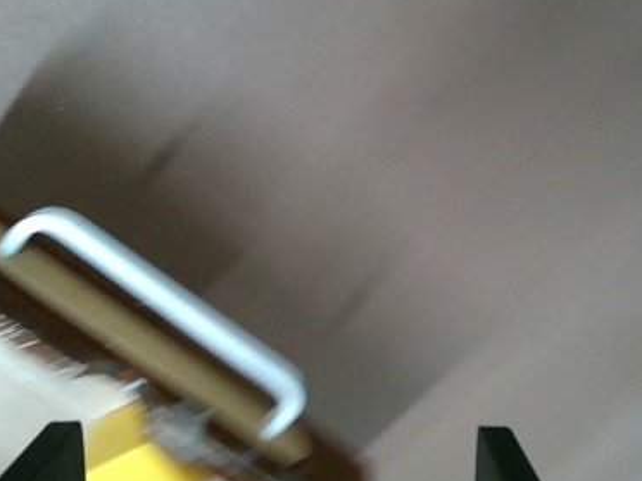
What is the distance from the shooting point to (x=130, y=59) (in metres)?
0.413

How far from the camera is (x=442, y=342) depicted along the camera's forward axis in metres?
0.497

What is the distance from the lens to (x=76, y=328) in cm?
30.7

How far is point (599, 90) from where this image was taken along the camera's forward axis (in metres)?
0.419

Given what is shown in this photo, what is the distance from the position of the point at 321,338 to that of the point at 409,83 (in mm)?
196

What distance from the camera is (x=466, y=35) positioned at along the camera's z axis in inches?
15.98

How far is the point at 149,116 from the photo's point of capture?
1.403 ft

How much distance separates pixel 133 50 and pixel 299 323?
0.719 ft

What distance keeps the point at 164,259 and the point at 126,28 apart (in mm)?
158

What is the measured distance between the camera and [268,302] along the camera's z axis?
0.483 metres

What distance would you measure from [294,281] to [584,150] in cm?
21.6

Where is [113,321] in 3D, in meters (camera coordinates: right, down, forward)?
(-0.100, 0.039, 0.326)

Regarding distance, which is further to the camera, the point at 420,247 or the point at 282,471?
the point at 420,247

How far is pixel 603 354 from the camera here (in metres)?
0.501

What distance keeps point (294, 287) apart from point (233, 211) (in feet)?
0.230

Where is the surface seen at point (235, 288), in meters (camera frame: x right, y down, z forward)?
(-0.061, 0.034, 0.478)

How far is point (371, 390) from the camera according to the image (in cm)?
51.3

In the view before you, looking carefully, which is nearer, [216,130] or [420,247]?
[216,130]

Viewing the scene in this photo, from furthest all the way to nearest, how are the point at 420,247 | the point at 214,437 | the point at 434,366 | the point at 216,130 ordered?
the point at 434,366, the point at 420,247, the point at 216,130, the point at 214,437

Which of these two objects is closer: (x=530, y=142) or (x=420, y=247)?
(x=530, y=142)

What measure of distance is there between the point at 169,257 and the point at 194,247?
0.019 metres

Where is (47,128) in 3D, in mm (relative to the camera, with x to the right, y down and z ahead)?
(-178, -73, 431)

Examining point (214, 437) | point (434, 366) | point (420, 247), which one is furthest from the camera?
point (434, 366)
